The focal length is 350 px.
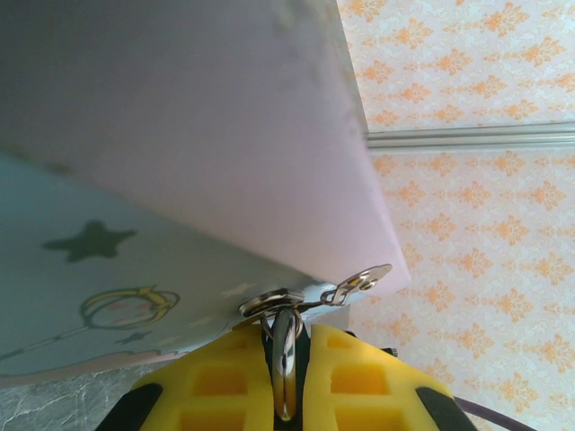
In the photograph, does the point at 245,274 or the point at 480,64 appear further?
the point at 480,64

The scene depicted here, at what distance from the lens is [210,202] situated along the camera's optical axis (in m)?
0.046

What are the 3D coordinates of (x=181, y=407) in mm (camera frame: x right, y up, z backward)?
(-17, -32, -58)

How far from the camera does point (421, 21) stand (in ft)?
1.727

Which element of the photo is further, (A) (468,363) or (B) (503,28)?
(A) (468,363)

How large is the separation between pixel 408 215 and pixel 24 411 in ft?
2.375

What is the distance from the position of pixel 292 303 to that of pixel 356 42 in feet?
1.963

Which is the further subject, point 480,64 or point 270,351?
point 480,64

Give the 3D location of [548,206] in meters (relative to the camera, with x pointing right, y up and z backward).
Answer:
(0.503, 0.018, -0.663)

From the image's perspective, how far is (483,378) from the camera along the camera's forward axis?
0.606 m

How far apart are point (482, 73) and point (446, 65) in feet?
0.215

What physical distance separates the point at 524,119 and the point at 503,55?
0.193 m

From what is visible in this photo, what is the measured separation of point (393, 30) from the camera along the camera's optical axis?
54.7cm

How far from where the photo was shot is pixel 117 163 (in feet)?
0.121

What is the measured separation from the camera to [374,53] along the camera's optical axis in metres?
0.595

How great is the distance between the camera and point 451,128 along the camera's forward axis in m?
0.749

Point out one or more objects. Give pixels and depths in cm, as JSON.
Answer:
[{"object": "key", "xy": [286, 364], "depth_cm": 6.8}]

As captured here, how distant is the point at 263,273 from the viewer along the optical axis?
6.6 centimetres
